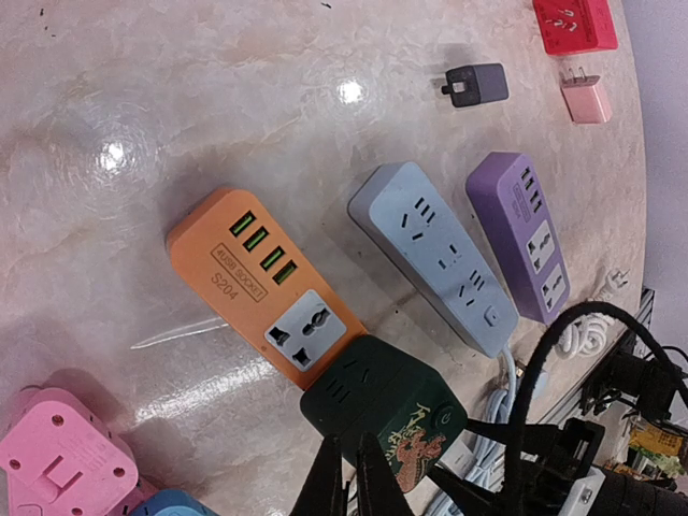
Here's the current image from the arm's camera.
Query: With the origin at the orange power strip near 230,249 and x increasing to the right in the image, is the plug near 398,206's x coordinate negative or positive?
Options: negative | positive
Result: positive
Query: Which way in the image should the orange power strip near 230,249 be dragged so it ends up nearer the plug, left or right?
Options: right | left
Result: right
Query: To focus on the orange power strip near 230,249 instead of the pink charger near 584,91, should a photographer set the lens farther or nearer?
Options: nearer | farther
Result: nearer
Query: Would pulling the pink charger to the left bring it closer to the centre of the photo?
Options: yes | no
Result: yes
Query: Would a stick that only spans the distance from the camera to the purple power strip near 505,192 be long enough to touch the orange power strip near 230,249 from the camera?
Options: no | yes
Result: yes
